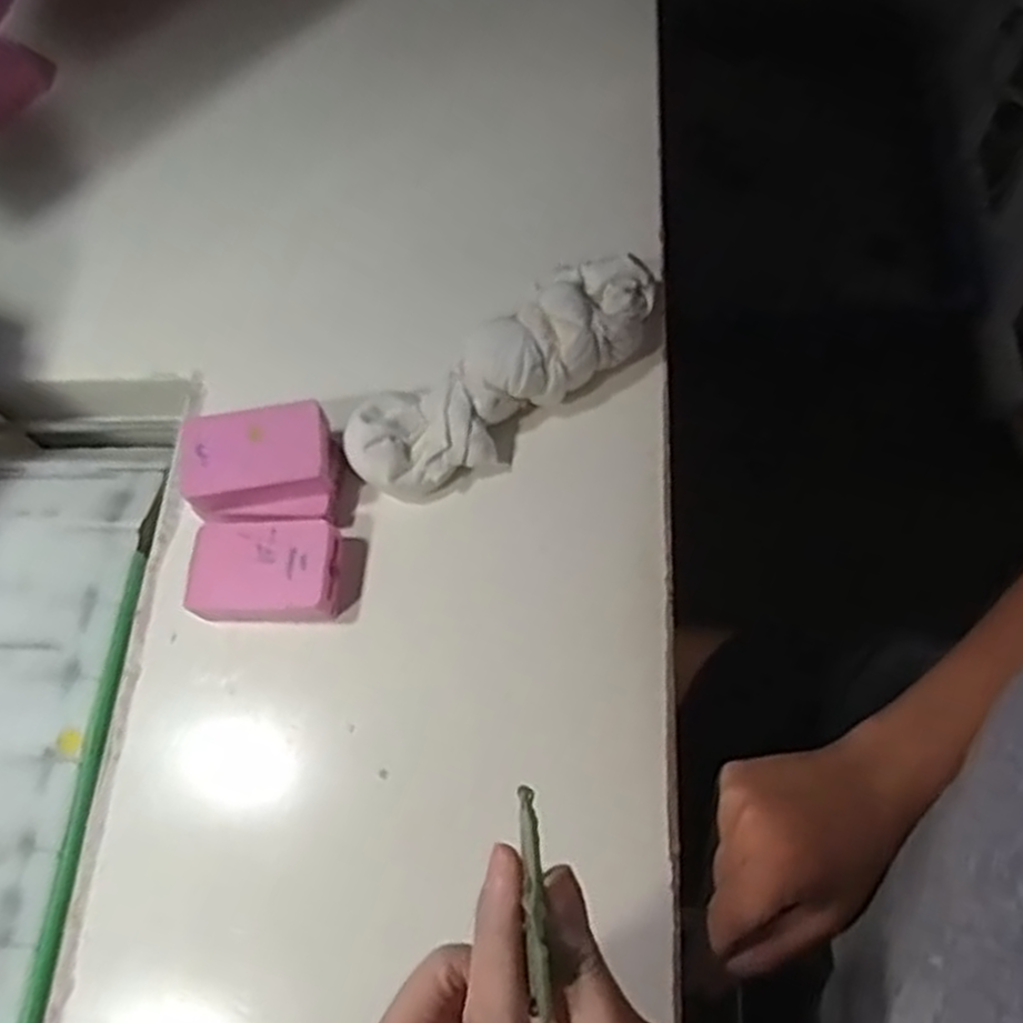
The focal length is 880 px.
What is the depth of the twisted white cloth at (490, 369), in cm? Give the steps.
Edges: (359, 478), (657, 278)
Actual span ≈ 18.1 cm
Span in the image = √((657 − 359)² + (478 − 278)²) = 359 px
Depth = focal length × actual span ÷ span in the image = 880 × 18.1 ÷ 359 = 44.4 cm
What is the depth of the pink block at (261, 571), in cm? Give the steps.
Edges: (187, 572), (338, 572)
Actual span ≈ 7.2 cm
Span in the image = 338 − 187 = 151 px
Depth = focal length × actual span ÷ span in the image = 880 × 7.2 ÷ 151 = 42.0 cm
